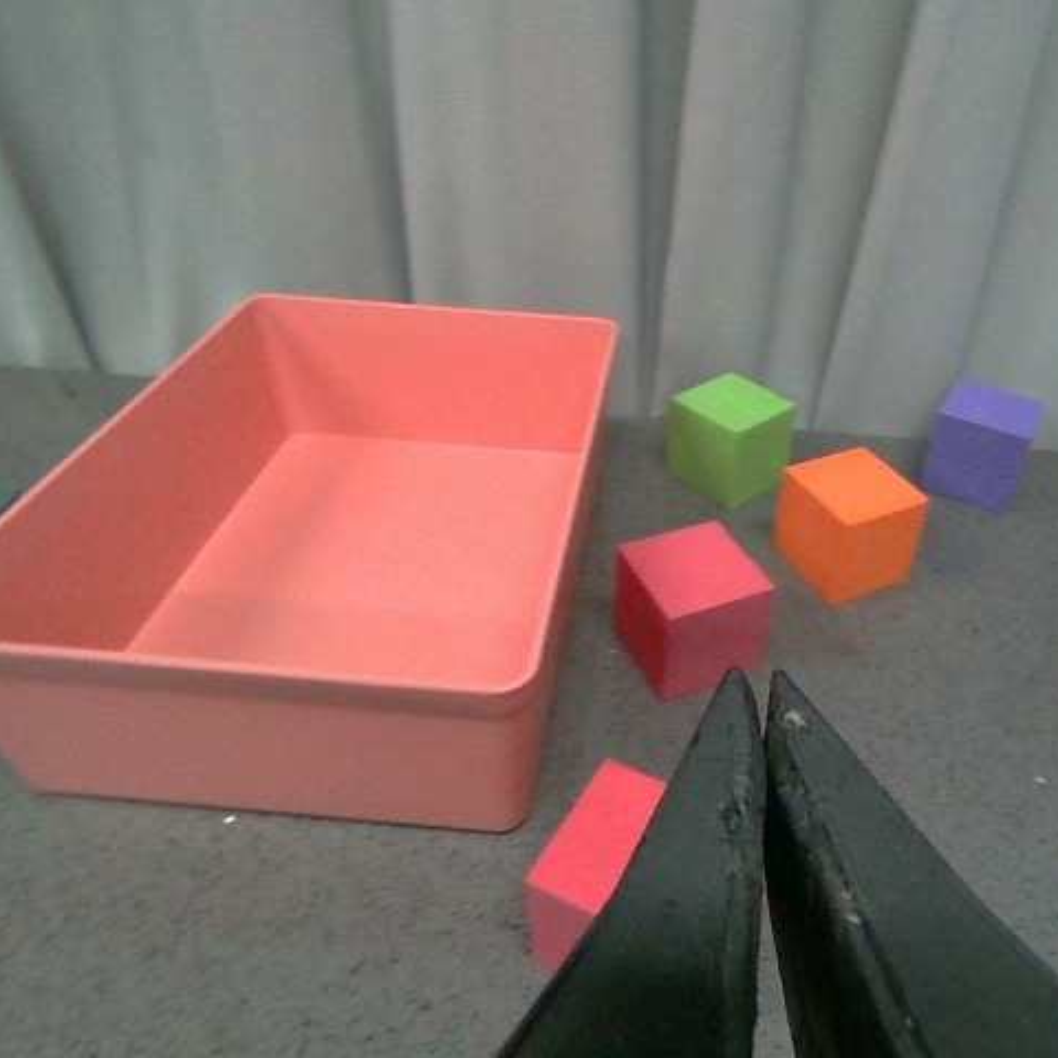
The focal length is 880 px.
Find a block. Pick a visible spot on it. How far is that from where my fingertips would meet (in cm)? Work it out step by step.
Where the fingertips would meet: at (750, 701), depth ≈ 10.2 cm
Block: at (851, 516), depth ≈ 48.6 cm
Forward = object depth - fingertip depth = 48.6 - 10.2 = 38.4 cm
Right of the fingertips ≈ 9.5 cm
Down from the fingertips ≈ -3.2 cm
Distance = √(forward² + right² + down²) = √(38.4² + 9.5² + (-3.2)²) = 39.7 cm
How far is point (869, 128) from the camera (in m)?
0.58
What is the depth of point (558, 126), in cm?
57.5
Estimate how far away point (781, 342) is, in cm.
66.7
